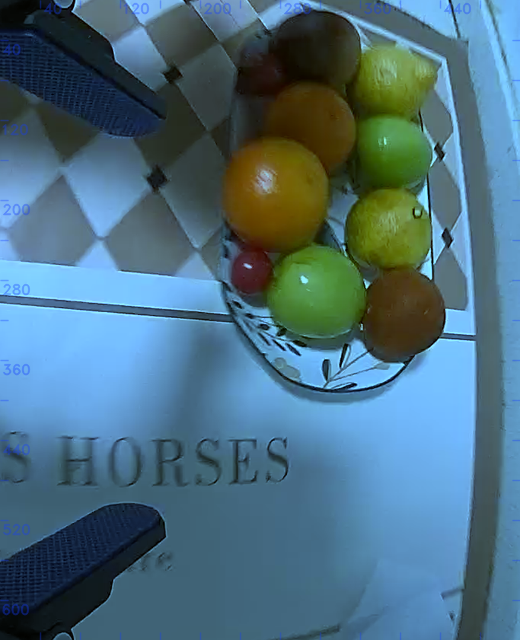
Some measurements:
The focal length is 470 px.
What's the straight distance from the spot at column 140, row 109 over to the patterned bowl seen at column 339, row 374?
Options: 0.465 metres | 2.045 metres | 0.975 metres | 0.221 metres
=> 0.221 metres
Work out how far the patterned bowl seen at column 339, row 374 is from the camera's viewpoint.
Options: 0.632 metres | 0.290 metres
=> 0.290 metres
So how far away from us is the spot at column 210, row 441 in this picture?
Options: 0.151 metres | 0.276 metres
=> 0.276 metres
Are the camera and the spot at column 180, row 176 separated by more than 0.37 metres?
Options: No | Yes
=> No
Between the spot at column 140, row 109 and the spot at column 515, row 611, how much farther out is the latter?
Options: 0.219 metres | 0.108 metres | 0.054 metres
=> 0.219 metres
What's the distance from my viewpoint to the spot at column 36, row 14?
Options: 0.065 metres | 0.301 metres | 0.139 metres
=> 0.065 metres
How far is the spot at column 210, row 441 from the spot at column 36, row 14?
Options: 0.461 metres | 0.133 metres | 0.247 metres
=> 0.247 metres
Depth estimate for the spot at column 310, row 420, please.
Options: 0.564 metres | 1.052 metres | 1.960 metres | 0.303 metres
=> 0.303 metres
